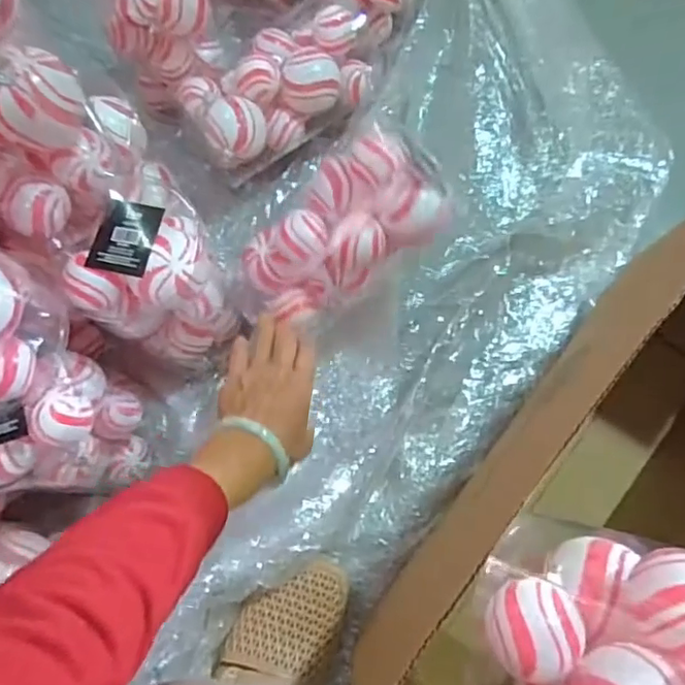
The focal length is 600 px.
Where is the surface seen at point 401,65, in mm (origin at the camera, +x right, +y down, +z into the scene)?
(71, -332, 720)

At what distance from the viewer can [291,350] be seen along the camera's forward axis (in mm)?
543

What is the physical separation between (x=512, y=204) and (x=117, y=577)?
59.6cm

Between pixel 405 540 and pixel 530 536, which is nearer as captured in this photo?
pixel 530 536

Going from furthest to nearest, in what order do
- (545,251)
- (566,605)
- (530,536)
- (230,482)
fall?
(545,251), (230,482), (530,536), (566,605)

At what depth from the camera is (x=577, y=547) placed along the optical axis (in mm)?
347

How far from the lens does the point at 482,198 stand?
2.369ft

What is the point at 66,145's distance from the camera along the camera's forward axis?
45.3cm

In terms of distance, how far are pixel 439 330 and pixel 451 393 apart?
2.73 inches

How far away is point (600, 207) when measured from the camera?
0.666 meters

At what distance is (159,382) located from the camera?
2.182 ft

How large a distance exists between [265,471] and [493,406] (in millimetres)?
288

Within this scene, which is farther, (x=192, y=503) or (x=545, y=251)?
(x=545, y=251)

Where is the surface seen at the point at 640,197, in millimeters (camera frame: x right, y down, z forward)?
(340, -166, 687)

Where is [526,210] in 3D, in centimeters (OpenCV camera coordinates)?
(22.1, -15.8, 72.1)

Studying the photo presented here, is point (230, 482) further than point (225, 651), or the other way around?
point (225, 651)

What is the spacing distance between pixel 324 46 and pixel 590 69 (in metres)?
0.339

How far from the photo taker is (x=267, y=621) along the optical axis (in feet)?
1.880

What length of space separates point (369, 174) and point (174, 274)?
191mm

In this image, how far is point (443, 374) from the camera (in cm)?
65.2

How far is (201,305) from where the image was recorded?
55.4 cm

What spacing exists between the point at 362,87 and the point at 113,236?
0.369 m

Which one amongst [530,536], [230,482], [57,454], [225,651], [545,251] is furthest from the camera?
[545,251]
